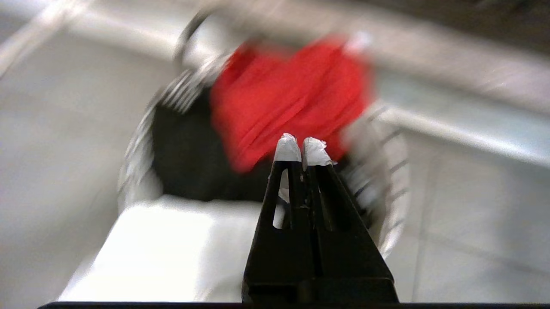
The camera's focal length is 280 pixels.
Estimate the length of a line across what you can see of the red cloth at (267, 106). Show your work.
Actual size ≈ 22.8 cm
Opposite edges: (211, 110), (370, 101)
Apparent size = √((370 − 211)² + (110 − 101)²) = 159 px
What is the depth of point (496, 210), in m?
0.704
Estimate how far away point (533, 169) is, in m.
0.719
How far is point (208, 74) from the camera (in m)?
0.430
